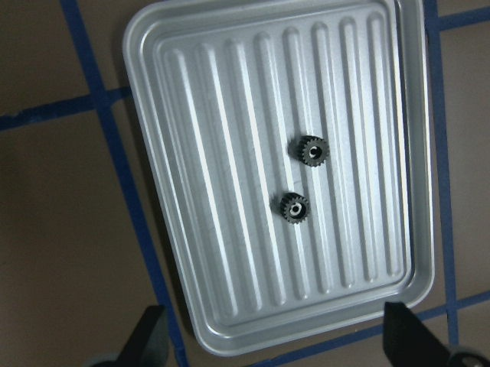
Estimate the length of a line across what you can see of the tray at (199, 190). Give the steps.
True size: about 21.3 cm
Opposite edges: (155, 181), (431, 162)
Size in pixels = sqrt((431 - 155)^2 + (181 - 162)^2) = 277 px
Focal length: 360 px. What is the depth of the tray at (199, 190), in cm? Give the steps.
Distance = focal length * true size / size in pixels = 360 * 21.3 / 277 = 27.7 cm
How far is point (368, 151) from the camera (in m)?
0.274
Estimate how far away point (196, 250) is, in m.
0.271
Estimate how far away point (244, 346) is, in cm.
29.2
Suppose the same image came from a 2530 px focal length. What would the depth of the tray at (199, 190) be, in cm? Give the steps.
Distance = focal length * true size / size in pixels = 2530 * 21.3 / 277 = 194.5 cm
